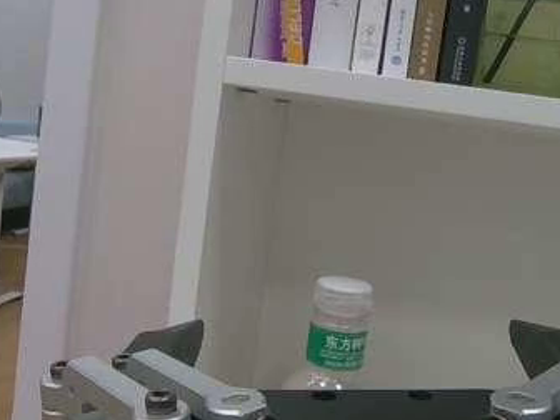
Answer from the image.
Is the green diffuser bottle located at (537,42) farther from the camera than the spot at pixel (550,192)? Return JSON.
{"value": false}

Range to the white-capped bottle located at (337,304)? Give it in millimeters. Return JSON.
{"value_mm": 442}

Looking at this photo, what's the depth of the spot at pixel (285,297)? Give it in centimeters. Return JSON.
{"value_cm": 67.2}

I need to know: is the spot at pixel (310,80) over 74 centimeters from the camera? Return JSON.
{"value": false}

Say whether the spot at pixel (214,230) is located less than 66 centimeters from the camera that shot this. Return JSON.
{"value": true}

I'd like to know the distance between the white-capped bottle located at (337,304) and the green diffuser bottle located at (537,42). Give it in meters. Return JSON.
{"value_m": 0.251}

